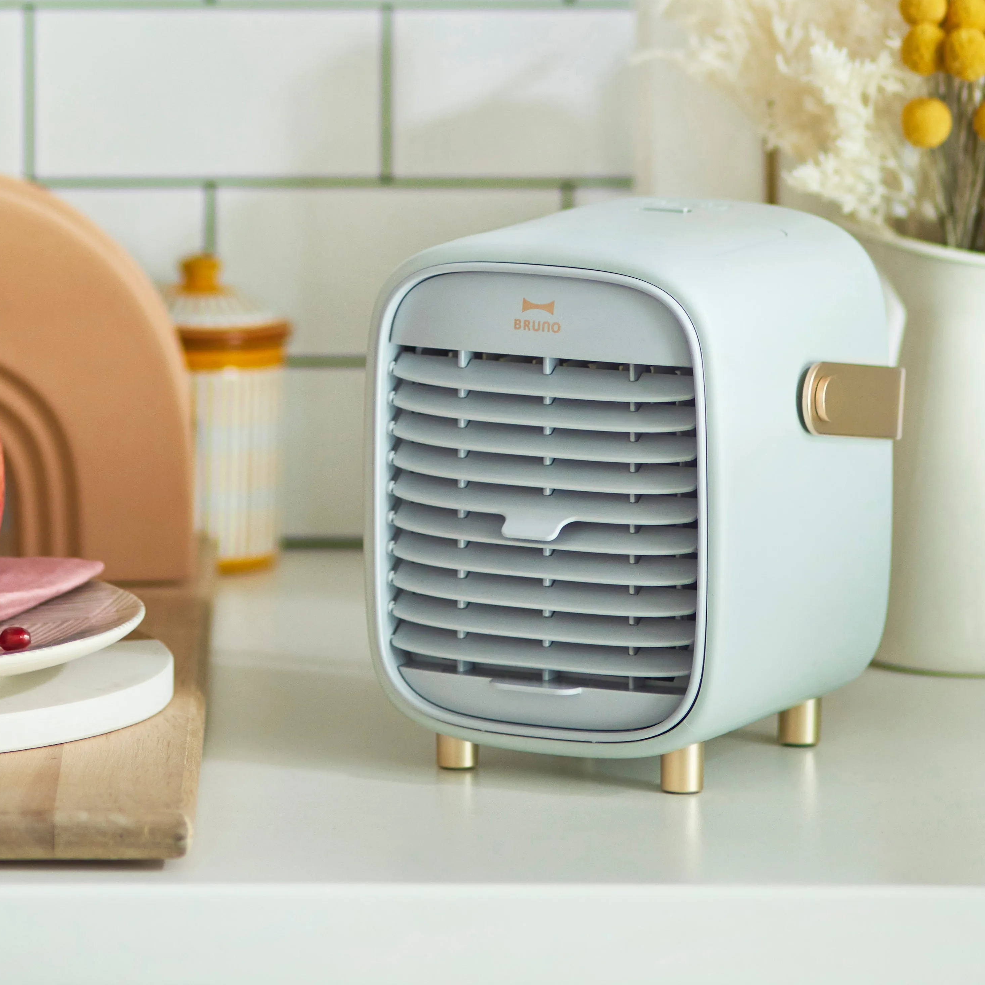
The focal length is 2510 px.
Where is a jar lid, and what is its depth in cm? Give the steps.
Position in the image: (218, 310)
Edge pixels: (168, 285), (281, 341)
Span in pixels = √((281 − 168)² + (341 − 285)²) = 126 px
True span ≈ 5.6 cm
Depth = focal length × true span / span in pixels = 2510 × 5.6 / 126 = 111.6 cm
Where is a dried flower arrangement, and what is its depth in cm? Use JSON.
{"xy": [967, 44], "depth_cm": 90.0}
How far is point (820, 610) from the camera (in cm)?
86.2
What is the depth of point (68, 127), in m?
1.153
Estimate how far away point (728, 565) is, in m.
0.822
